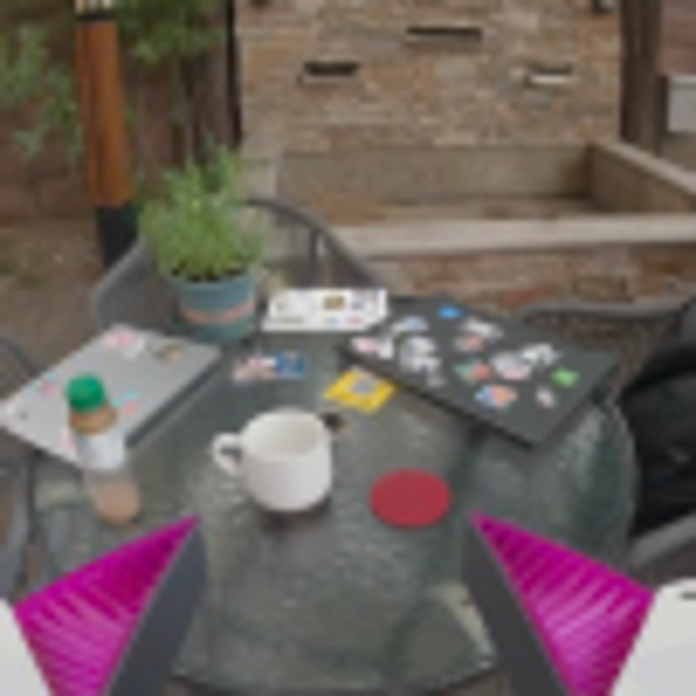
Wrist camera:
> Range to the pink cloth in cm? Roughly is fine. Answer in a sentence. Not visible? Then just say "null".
null
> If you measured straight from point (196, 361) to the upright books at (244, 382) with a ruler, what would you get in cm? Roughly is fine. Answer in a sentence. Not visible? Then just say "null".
null
> which one is more distant point (244, 3) or point (678, 258)
Answer in a sentence.
Of point (244, 3) and point (678, 258), the one farther from the camera is point (244, 3).
> Where in the image do you see the bottle, and how far from the camera (in cm)? Not visible? Then just say "null".
(106, 437), 57 centimetres
